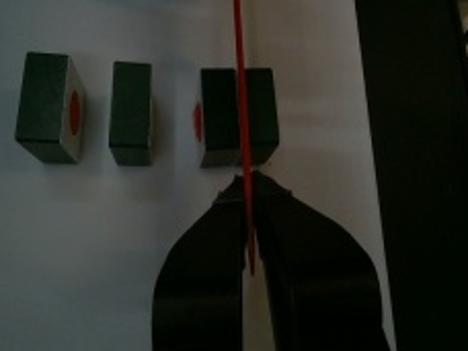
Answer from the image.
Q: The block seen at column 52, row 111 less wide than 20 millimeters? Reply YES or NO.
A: NO
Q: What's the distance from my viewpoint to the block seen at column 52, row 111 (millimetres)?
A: 145 millimeters
